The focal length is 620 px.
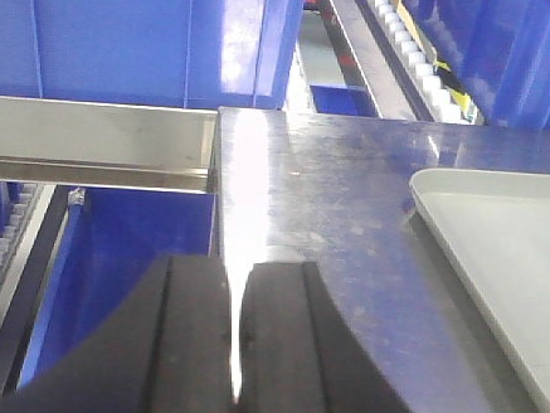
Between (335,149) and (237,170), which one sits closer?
(237,170)

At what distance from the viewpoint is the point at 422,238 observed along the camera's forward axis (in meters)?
0.41

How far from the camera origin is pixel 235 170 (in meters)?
0.46

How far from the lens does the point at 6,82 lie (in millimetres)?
550

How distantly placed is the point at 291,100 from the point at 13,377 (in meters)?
0.63

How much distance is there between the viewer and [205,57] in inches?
21.75

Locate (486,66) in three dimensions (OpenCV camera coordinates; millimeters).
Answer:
(220, -147, 661)

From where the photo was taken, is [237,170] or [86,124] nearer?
[237,170]

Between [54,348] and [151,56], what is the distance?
509mm

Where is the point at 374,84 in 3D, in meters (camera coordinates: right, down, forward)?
(0.106, -0.130, 0.665)

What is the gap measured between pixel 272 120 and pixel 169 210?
0.63 meters

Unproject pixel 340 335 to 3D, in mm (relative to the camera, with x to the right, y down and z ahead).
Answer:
(10, 19, 95)

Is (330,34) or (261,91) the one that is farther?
(330,34)

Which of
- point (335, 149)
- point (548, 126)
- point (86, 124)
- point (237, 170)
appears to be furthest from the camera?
point (548, 126)

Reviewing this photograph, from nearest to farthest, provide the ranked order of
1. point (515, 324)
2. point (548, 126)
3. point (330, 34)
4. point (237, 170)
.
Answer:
point (515, 324)
point (237, 170)
point (548, 126)
point (330, 34)

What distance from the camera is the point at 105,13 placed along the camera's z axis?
516 millimetres

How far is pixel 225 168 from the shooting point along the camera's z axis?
462mm

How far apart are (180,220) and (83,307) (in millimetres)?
233

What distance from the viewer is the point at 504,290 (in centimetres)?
36.3

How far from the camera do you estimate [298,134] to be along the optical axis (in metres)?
0.53

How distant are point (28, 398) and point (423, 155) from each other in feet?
1.58

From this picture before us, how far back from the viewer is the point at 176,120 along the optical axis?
577 millimetres

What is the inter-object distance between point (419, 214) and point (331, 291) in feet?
0.35
